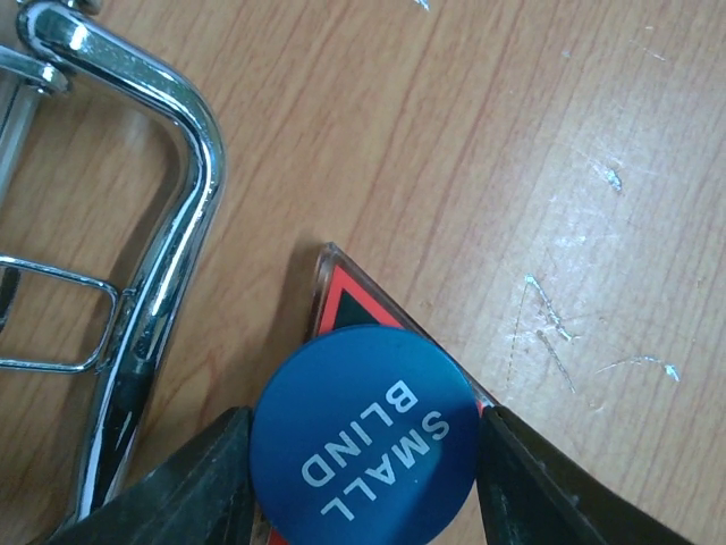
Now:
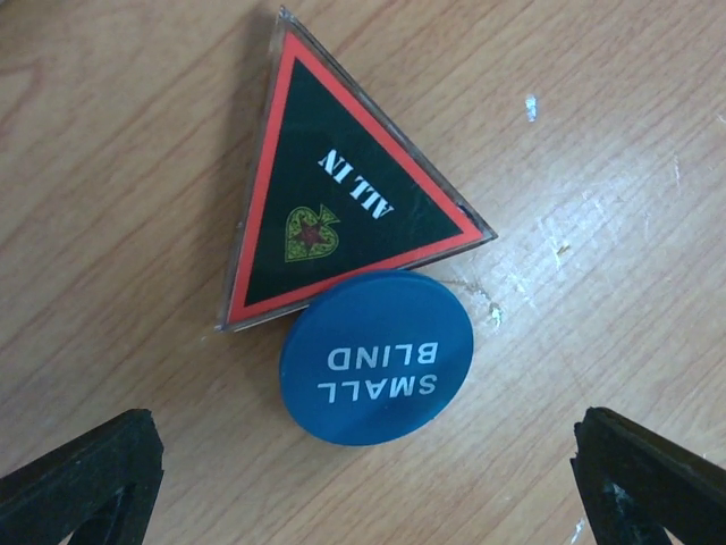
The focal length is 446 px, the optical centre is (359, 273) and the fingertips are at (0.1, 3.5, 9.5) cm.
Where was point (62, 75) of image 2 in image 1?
[232, 355]
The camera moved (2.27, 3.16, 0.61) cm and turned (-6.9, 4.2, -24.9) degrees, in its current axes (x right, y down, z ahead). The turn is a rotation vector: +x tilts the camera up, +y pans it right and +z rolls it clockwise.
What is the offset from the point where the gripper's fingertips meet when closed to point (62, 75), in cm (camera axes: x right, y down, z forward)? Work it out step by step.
Match in image 1: (232, 355)
Lens distortion: small
With the camera's turn undone = (232, 355) rotated by (6.9, -4.2, 24.9) degrees = (186, 234)
Shift in y = 234 - 75 = 159 px
Pixels from centre = 234 - 273 = -39 px
Depth = (focal length * move down - pixels from centre * move ahead) / shift = (446 * 3.16 - (-39) * 0.61) / 159 = (1409.36 - (-23.79)) / 159 = 1433.15 / 159 = 9.0 cm
Right of the camera ~ -6.1 cm
Down from the camera ~ -4.1 cm
Offset = (right, down, depth) - fingertips = (-6.1, -4.1, 9.0) - (0.1, 3.5, 9.5) = (-6.2, -7.6, -0.5) cm
Would the fingertips close on that exact spot? no
